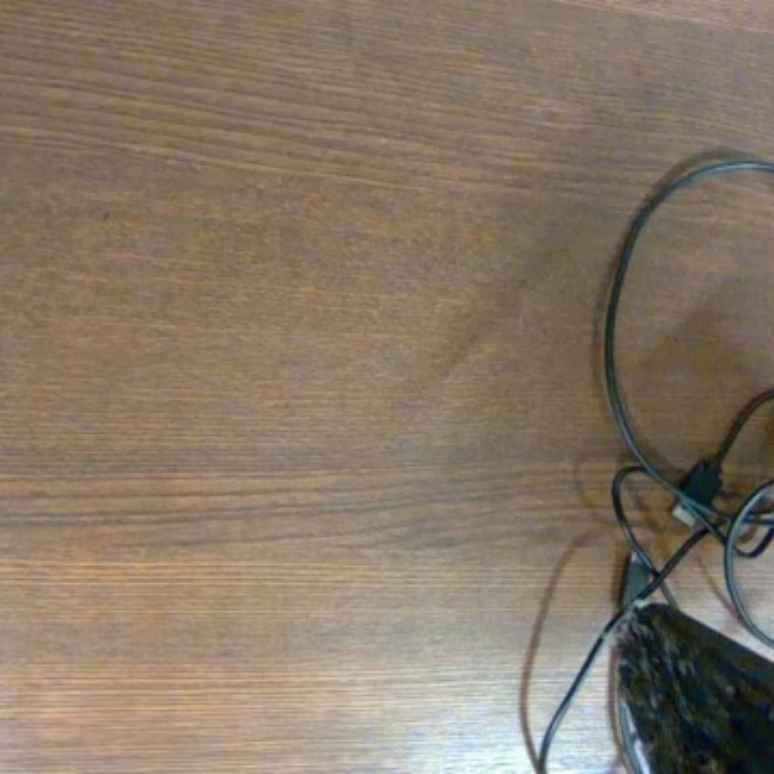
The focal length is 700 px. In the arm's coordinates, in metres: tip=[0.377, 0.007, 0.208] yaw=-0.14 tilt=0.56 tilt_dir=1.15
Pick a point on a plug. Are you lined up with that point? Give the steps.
Plug: pixel (699, 484)
Where the gripper would land: (217, 502)
Error right in the image ≈ 0.242 m
Error up in the image ≈ 0.007 m
Image right, in the arm's axes = (cos(yaw), sin(yaw)) = (cos(-0.14), sin(-0.14)) = (0.990, -0.140)
Image up, in the arm's axes = (-sin(yaw), cos(yaw)) = (0.140, 0.990)
Move = error right × image right + error up × image up = 0.242 × (0.990, -0.140) + 0.007 × (0.140, 0.990) = (0.241, -0.027) m
Goal = tip + move = (0.377, 0.007) + (0.241, -0.027) = (0.618, -0.020) m
Length of the move = √(0.241² + (-0.027)²) = 0.243 m
Lined up (within 0.02 m)? 0.243 ≥ 0.02, so no
